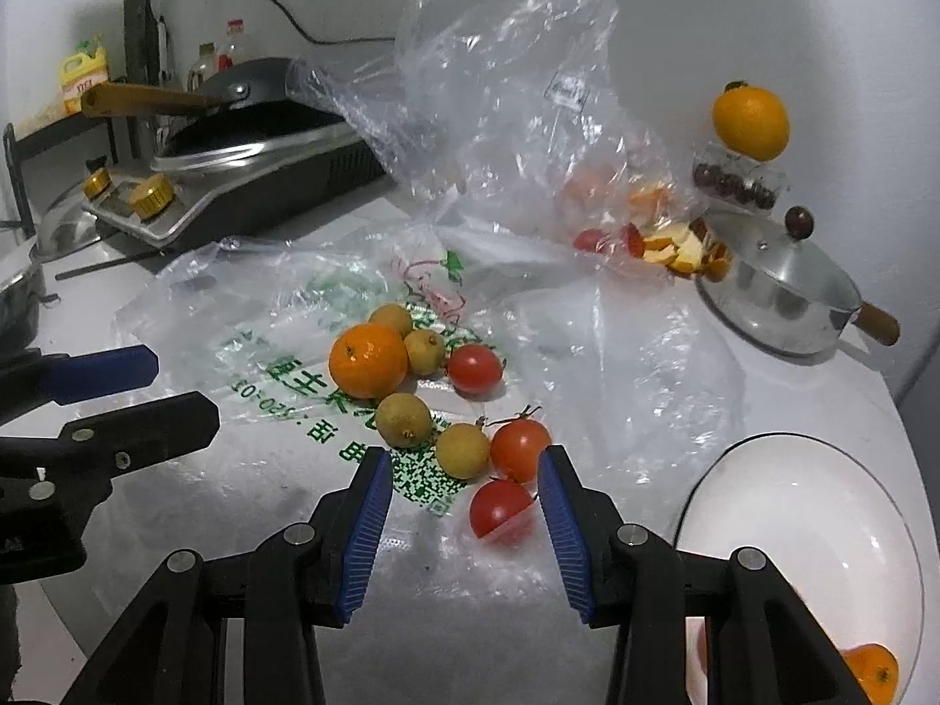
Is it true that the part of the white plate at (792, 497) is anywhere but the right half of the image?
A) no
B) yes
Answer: A
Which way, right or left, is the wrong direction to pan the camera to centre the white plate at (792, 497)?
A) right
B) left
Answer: B
